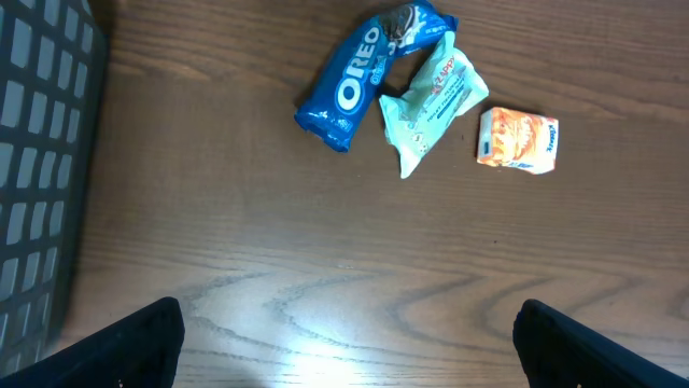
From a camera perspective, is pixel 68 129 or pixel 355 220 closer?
pixel 68 129

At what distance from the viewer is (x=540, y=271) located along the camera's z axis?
0.382 m

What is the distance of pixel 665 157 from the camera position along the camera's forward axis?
404 millimetres

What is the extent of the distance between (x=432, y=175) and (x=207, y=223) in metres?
0.230

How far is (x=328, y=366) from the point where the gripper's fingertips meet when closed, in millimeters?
290

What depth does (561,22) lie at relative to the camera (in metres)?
0.387

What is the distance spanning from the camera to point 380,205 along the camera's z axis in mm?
357

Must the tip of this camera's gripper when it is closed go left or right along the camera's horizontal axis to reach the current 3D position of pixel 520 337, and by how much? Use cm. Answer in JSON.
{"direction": "right", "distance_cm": 4.7}

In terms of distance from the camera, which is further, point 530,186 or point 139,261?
point 530,186

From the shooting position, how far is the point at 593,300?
0.390 meters

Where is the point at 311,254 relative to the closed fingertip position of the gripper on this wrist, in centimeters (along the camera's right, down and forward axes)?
(-3.4, 2.6, 25.2)

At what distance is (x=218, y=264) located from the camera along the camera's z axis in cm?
33.5

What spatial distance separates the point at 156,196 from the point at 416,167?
25.5cm

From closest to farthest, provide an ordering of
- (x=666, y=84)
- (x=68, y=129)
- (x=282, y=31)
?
(x=68, y=129) < (x=282, y=31) < (x=666, y=84)

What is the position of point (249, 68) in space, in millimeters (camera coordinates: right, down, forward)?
(-95, -123, 340)

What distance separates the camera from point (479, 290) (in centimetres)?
37.2

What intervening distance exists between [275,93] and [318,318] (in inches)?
8.92

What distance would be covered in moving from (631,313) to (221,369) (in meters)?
0.452

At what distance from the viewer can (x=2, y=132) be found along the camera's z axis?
19.7 cm

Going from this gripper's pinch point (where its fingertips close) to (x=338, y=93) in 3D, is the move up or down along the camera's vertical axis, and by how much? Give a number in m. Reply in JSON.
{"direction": "up", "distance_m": 0.126}

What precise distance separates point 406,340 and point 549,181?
23.2 centimetres

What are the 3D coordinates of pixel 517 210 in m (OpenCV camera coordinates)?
(0.185, 0.017, 0.378)

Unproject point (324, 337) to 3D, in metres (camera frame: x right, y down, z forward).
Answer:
(-0.023, 0.143, 0.349)

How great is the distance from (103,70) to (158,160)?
9.3 centimetres

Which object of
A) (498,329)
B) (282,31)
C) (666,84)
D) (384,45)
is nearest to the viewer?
(384,45)

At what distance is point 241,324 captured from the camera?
33.8 centimetres

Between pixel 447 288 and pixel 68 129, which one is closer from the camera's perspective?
pixel 68 129
